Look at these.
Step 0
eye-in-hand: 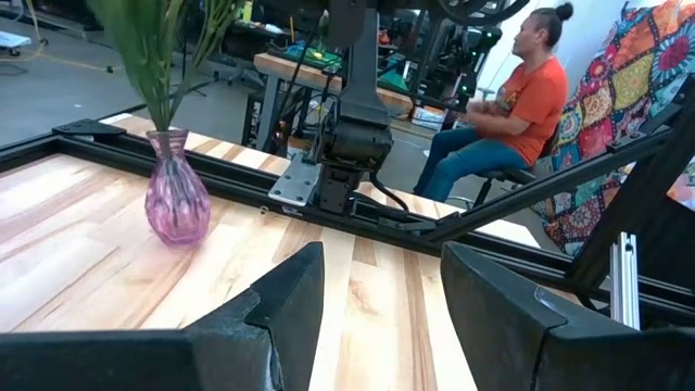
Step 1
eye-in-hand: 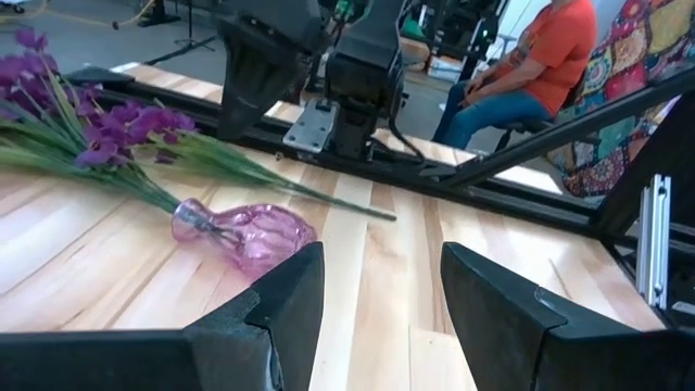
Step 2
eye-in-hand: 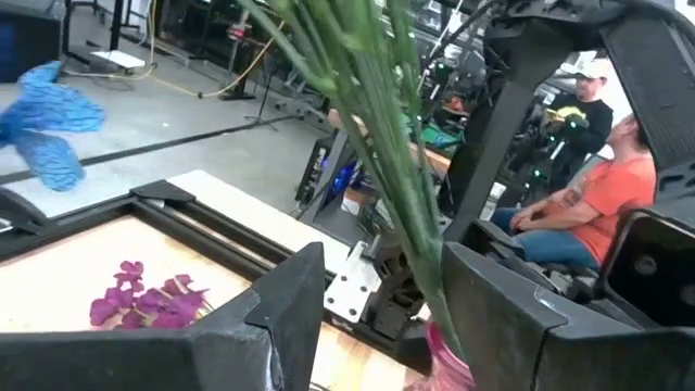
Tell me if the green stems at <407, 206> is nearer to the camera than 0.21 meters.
Yep.
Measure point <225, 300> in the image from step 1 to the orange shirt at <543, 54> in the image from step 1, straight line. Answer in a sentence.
The segment joining point <225, 300> in the image from step 1 and the orange shirt at <543, 54> in the image from step 1 has a length of 1.868 meters.
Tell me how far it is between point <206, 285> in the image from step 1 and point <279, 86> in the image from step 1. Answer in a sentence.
Measured in 3D, the distance from point <206, 285> in the image from step 1 to point <279, 86> in the image from step 1 is 0.158 meters.
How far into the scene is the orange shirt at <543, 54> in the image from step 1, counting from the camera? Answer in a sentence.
The orange shirt at <543, 54> in the image from step 1 has a depth from the camera of 1.645 meters.
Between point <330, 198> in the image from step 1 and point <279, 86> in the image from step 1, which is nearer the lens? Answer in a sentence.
Point <279, 86> in the image from step 1 and point <330, 198> in the image from step 1 differ in depth, and the closer of them is point <279, 86> in the image from step 1.
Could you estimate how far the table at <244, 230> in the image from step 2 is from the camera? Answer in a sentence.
Measured from the camera, the table at <244, 230> in the image from step 2 is 0.497 meters away.
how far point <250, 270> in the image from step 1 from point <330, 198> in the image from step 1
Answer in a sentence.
Between point <250, 270> in the image from step 1 and point <330, 198> in the image from step 1, the distance is 0.141 meters.
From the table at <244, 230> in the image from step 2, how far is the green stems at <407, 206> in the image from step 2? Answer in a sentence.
The distance from the table at <244, 230> in the image from step 2 to the green stems at <407, 206> in the image from step 2 is 0.431 meters.
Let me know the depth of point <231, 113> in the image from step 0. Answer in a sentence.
From where the picture was taken, point <231, 113> in the image from step 0 is about 3.279 meters away.
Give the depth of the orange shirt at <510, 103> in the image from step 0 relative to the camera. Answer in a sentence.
The estimated depth of the orange shirt at <510, 103> in the image from step 0 from the camera is 1.832 meters.
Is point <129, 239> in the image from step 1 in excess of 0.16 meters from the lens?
Yep.
